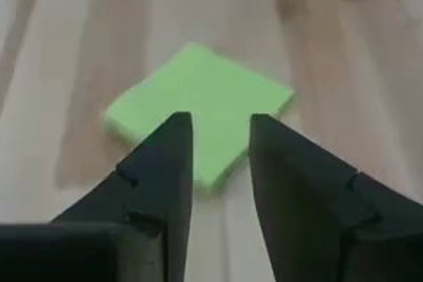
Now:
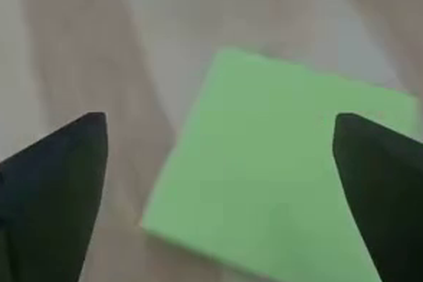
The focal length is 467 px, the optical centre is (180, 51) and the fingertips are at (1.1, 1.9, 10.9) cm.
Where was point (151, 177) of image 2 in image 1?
[121, 91]
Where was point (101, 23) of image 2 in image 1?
[129, 19]
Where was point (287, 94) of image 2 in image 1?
[215, 72]
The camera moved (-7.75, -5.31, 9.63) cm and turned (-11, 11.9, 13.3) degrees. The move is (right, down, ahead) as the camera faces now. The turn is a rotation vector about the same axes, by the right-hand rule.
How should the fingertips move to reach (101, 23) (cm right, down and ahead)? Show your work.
In image 1: (129, 19)
Lens distortion: small
With the camera's turn undone = (129, 19) rotated by (11, -11.9, -13.3) degrees = (7, -51)
Shift in x = 7 - 101 = -94 px
Pixels from centre = 7 - 180 = -173 px
Depth = (focal length * move right - pixels from centre * move ahead) / shift = (467 * (-7.75) - (-173) * 9.63) / (-94) = (-3619.25 - (-1665.99)) / (-94) = -1953.26 / (-94) = 20.8 cm
Right of the camera = (x - centre x) * depth / focal length = (101 - 180) * 20.8 / 467 = -3.5 cm
Down from the camera = (y - centre y) * depth / focal length = (23 - 51) * 20.8 / 467 = -1.2 cm
From the fingertips = (right, down, depth) - fingertips = (-3.5, -1.2, 20.8) - (1.1, 1.9, 10.9) = (-4.6, -3.1, 9.9) cm
If I closed now, would that point be between the fingertips? no
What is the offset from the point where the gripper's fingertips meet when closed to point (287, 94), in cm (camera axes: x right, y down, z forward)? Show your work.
In image 1: (215, 72)
Lens distortion: small
With the camera's turn undone = (215, 72) rotated by (11, -11.9, -13.3) degrees = (111, -15)
Shift in x = 111 - 287 = -176 px
Pixels from centre = 111 - 180 = -69 px
Depth = (focal length * move right - pixels from centre * move ahead) / shift = (467 * (-7.75) - (-69) * 9.63) / (-176) = (-3619.25 - (-664.47)) / (-176) = -2954.78 / (-176) = 16.8 cm
Right of the camera = (x - centre x) * depth / focal length = (287 - 180) * 16.8 / 467 = 3.8 cm
Down from the camera = (y - centre y) * depth / focal length = (94 - 51) * 16.8 / 467 = 1.5 cm
From the fingertips = (right, down, depth) - fingertips = (3.8, 1.5, 16.8) - (1.1, 1.9, 10.9) = (2.7, -0.4, 5.9) cm
If I closed now, would that point be between the fingertips? no
